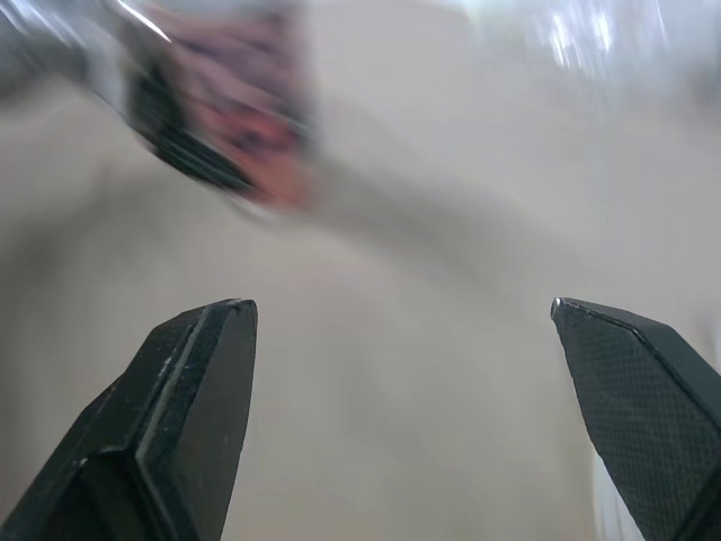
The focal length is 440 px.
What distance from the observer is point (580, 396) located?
0.090m

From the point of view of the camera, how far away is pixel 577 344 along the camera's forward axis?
0.092 m

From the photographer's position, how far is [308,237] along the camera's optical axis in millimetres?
283

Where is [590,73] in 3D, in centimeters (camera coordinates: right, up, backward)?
(21.7, 18.9, -41.3)

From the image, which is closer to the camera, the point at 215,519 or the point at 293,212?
the point at 215,519

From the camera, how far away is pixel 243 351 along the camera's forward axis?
0.088 metres

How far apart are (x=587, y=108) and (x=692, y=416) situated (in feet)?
1.405

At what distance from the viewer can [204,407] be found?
0.065m

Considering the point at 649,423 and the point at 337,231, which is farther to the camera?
the point at 337,231

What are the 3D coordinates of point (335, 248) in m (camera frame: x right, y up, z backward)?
(-0.018, 0.015, -0.276)

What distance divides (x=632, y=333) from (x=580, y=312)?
0.017m

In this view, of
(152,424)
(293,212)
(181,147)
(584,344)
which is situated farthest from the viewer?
(293,212)

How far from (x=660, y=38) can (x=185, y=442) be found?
0.509 m

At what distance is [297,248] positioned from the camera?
0.275 meters

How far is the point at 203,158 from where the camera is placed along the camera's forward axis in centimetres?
24.1

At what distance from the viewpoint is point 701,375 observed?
6.5 cm

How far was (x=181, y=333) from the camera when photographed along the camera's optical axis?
0.241ft

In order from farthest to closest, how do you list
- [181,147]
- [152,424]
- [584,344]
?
[181,147] → [584,344] → [152,424]

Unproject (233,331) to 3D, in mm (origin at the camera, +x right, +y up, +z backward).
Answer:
(-24, -11, -82)

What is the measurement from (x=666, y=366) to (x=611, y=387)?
0.046ft

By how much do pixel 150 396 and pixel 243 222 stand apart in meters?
0.244

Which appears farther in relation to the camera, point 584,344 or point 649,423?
point 584,344

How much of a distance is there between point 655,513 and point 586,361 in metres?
0.029
